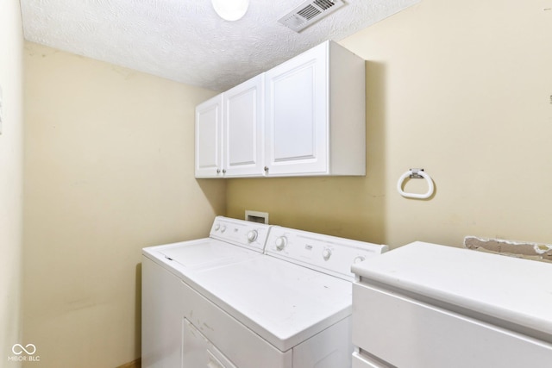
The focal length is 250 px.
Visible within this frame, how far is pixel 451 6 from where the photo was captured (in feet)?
3.87

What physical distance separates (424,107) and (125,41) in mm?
1788

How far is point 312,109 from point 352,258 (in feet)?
2.55

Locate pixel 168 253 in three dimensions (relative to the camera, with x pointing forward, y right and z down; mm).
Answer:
(1714, -727, 473)

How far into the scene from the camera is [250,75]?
6.84 ft

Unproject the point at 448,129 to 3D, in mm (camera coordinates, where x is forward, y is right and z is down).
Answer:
(1176, 803, -252)

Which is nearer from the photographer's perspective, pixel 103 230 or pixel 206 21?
pixel 206 21

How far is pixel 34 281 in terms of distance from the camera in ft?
5.20

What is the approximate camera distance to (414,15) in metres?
1.29

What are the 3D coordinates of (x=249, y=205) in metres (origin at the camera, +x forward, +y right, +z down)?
(2.26, -0.24, 0.19)

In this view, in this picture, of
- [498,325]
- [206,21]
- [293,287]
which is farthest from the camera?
[206,21]

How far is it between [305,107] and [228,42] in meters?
0.72

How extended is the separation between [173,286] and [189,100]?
62.3 inches

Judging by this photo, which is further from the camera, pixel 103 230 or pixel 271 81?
pixel 103 230

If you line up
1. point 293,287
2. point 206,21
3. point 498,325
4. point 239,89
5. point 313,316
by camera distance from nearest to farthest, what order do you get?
point 498,325, point 313,316, point 293,287, point 206,21, point 239,89

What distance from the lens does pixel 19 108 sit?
50.2 inches

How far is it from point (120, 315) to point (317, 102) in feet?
6.78

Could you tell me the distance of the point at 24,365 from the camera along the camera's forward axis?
5.10 feet

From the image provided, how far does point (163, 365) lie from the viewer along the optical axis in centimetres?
151

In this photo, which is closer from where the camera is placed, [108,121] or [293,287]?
[293,287]

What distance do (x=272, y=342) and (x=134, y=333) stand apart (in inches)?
66.9

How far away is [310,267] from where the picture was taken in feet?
4.61

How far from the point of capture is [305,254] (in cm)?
146
